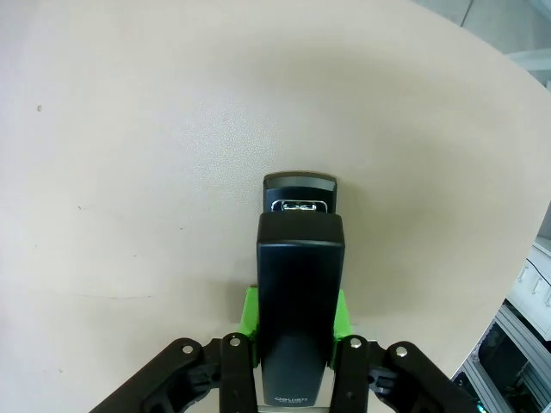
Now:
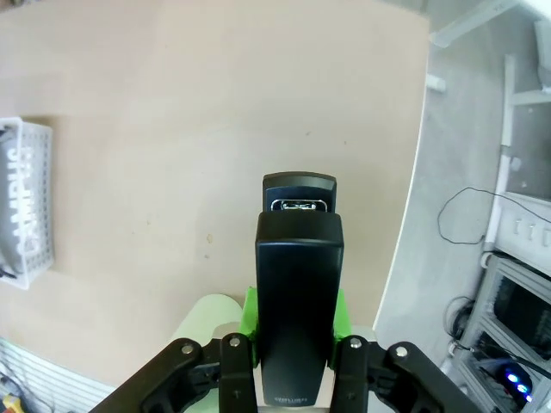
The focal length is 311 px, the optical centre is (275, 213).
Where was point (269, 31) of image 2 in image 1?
[249, 89]
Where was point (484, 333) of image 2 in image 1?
[463, 374]
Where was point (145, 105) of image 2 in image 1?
[17, 217]
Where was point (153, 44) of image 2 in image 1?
[20, 95]
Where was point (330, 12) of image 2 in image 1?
[408, 59]
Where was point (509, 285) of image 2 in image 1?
[500, 333]
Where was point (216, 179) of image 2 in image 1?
[137, 358]
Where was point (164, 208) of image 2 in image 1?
[72, 365]
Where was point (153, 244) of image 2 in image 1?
[69, 391]
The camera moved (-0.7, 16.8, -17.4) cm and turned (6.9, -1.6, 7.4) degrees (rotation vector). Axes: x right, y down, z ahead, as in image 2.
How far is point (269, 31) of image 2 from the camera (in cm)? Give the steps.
Match in image 1: (249, 89)
Lens distortion: too large to triangulate
Depth ≈ 30.8 cm
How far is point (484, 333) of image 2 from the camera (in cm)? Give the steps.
Match in image 1: (463, 374)
Lens distortion: too large to triangulate
Depth ≈ 116.9 cm
